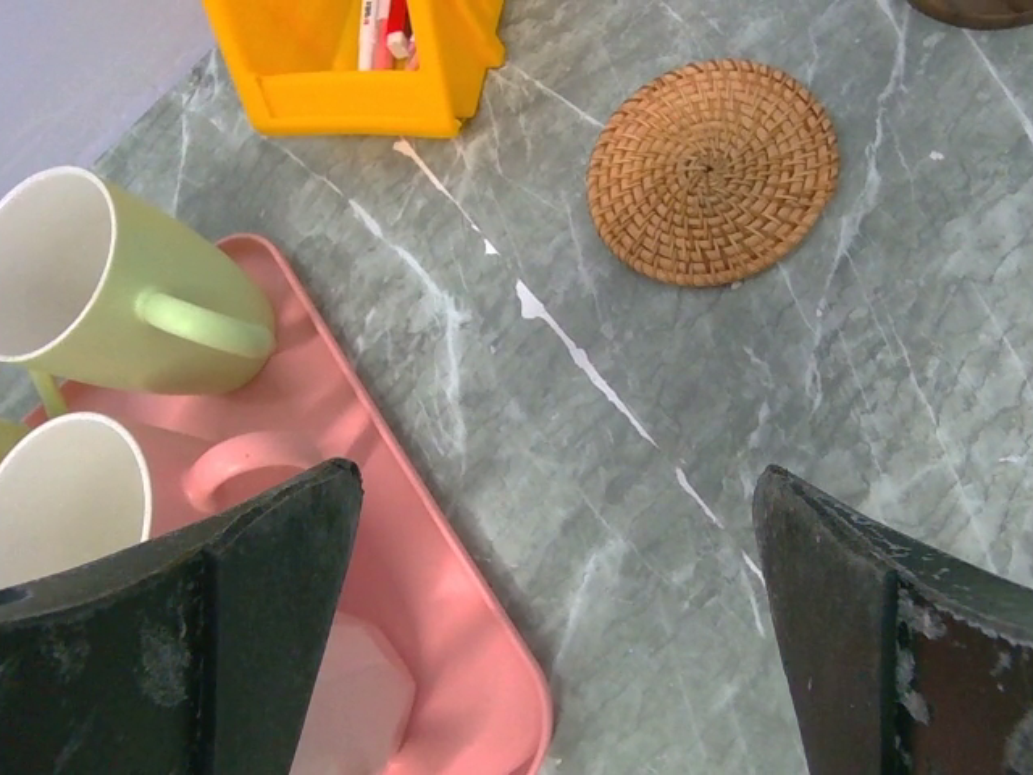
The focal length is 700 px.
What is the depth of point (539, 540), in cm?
28.9
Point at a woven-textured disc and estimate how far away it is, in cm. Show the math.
Position in the image: (712, 168)
Opposite edges: (618, 257), (804, 87)
Apparent size = sqrt((804 - 618)^2 + (257 - 87)^2) = 252 px
True size ≈ 10.7 cm
Depth = focal length * true size / apparent size = 700 * 10.7 / 252 = 29.7 cm
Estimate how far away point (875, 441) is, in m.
0.258
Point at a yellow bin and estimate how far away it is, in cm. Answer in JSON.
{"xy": [284, 41], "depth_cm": 35.3}
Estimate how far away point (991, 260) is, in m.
0.261
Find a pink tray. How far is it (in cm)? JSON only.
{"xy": [414, 590], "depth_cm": 29.6}
